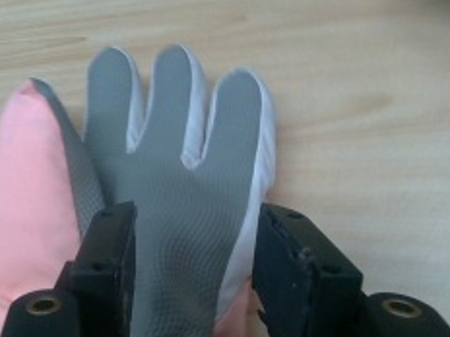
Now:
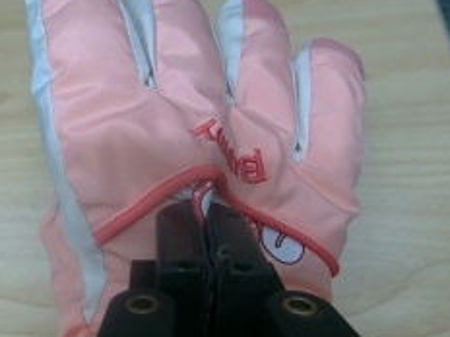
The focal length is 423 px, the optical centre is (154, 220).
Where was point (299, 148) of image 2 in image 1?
out of view
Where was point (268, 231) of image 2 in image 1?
out of view
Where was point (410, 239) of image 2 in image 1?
out of view
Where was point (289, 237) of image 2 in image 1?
out of view
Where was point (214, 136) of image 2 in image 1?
out of view
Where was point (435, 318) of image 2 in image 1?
out of view
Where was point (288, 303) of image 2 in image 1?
on the gripper
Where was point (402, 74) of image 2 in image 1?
out of view
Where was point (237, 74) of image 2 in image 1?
out of view
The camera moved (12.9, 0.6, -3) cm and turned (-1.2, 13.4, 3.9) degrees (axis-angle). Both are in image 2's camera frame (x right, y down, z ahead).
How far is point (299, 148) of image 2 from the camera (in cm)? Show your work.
Same point in image 1: out of view, so can't triangulate
Depth by eye ≈ 13.2 cm
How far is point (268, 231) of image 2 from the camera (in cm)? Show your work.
Same point in image 1: out of view, so can't triangulate
Depth by eye ≈ 11.8 cm
